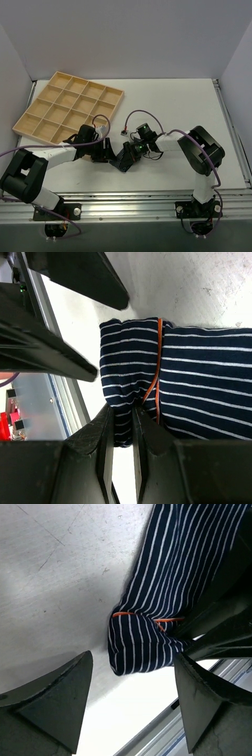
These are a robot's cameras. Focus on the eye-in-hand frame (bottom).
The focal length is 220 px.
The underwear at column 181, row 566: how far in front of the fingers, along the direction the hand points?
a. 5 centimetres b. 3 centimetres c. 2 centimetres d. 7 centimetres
d
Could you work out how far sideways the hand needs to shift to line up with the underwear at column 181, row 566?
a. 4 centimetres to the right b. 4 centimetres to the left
a
